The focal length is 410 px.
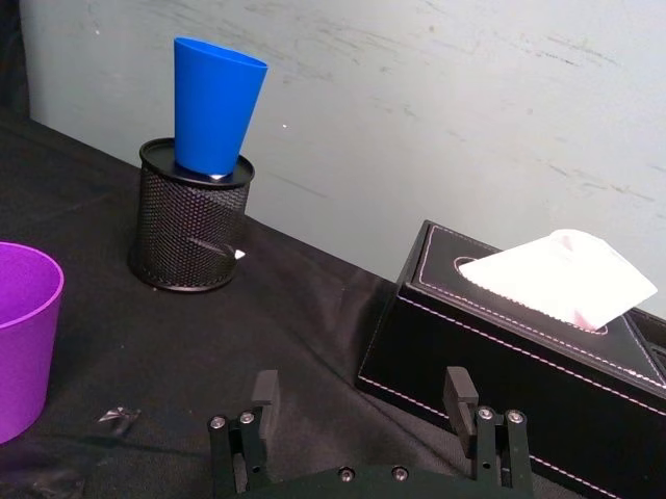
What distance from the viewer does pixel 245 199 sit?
0.32m

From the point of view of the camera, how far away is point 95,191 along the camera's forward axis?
1.357 ft

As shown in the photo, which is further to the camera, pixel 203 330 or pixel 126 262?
pixel 126 262

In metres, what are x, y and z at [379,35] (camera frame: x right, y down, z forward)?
(0.069, -0.314, 0.597)

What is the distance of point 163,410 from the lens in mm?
232

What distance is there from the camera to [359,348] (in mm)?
333

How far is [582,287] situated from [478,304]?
0.08 meters

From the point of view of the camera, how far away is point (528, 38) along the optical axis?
0.54 metres

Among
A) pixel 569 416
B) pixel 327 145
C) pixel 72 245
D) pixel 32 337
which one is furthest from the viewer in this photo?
pixel 327 145

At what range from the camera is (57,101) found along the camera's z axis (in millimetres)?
851

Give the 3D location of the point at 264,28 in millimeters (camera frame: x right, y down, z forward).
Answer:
(-108, -354, 649)

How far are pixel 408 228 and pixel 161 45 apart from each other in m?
0.54

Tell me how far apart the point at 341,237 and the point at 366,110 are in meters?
0.22

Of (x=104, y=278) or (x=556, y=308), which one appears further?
(x=104, y=278)

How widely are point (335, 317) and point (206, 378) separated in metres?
0.13

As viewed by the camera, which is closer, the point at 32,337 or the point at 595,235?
the point at 32,337

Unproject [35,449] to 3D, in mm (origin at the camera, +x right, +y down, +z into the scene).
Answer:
(-141, 95, 194)

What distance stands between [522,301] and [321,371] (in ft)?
0.49

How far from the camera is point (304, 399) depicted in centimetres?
26.9

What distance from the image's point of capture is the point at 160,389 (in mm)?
243

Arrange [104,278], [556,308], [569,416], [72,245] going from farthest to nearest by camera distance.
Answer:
[72,245] → [104,278] → [556,308] → [569,416]

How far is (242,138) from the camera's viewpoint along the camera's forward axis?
300 millimetres

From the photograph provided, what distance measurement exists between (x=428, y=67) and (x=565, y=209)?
29.1 cm
